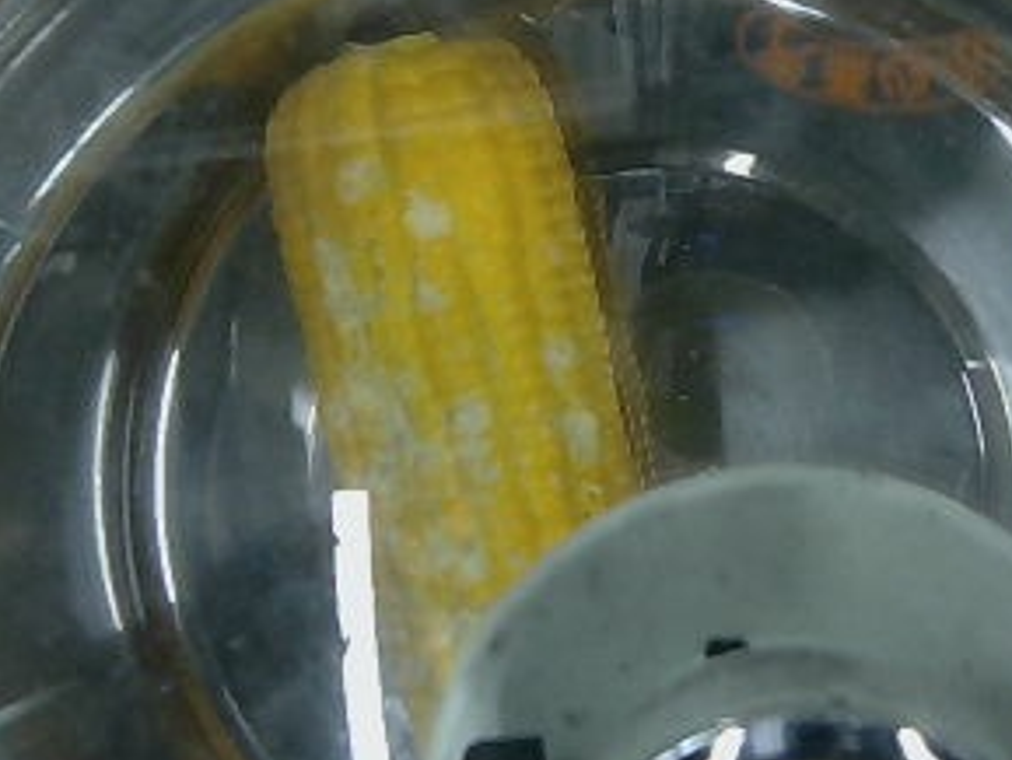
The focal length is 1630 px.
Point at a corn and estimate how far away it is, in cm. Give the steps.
Pixel: (421, 169)
Opposite edges: (320, 404), (610, 336)
Size in pixels = sqrt((610 - 320)**2 + (404 - 336)**2) = 298 px
Actual size ~ 4.8 cm
Depth = focal length * actual size / size in pixels = 1630 * 4.8 / 298 = 26.3 cm
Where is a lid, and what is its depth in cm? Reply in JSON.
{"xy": [621, 43], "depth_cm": 25.3}
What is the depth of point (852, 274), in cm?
27.6
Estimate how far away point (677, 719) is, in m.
0.138
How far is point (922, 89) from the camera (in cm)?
25.4
